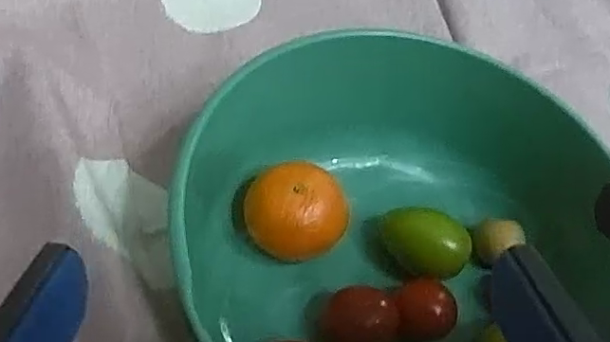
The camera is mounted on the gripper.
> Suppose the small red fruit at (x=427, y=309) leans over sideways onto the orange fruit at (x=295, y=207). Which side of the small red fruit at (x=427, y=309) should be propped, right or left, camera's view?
Left
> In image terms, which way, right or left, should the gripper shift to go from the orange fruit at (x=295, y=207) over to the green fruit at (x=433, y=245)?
Right
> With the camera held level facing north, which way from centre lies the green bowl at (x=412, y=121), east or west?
East
